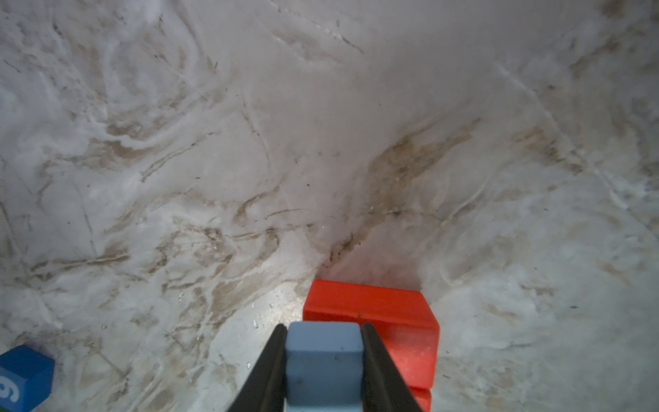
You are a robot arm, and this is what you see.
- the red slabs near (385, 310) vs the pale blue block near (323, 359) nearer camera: pale blue block
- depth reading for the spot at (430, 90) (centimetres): 11
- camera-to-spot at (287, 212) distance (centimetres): 13
